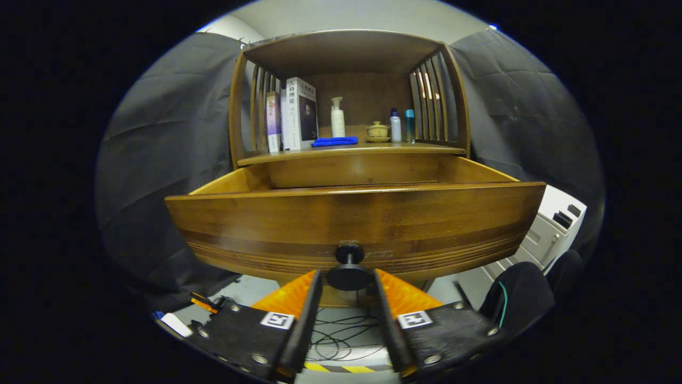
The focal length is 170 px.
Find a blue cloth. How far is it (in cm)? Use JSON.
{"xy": [323, 142], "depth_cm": 51.6}
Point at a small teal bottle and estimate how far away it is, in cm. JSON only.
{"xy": [411, 111], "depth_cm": 50.2}
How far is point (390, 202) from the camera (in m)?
0.14
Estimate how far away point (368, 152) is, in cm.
33.6
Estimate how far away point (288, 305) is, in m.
0.08
